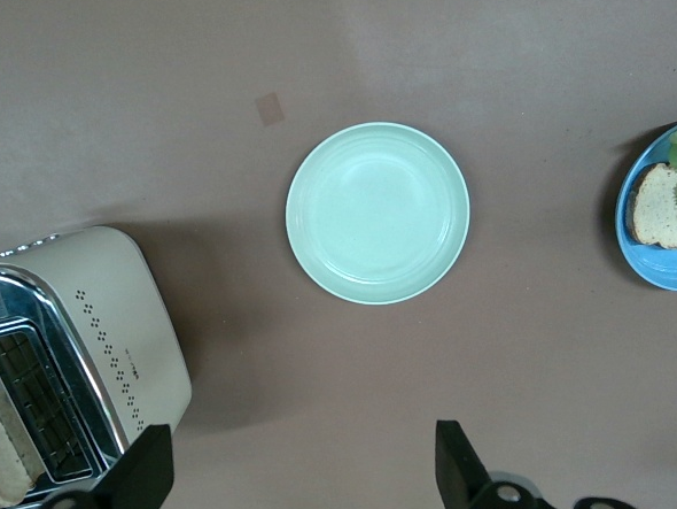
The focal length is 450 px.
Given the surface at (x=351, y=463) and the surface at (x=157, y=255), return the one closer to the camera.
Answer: surface at (x=157, y=255)
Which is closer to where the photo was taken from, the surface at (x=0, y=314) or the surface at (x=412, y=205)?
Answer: surface at (x=0, y=314)
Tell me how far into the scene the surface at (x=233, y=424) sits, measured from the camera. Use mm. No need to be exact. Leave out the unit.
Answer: 575
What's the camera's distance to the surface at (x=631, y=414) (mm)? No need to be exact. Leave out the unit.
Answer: 586
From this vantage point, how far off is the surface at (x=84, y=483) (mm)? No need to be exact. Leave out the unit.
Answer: 377
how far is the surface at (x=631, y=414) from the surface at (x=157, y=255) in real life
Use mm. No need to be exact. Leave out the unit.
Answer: 641
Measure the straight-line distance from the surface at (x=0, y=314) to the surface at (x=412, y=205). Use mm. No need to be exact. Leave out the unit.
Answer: 391
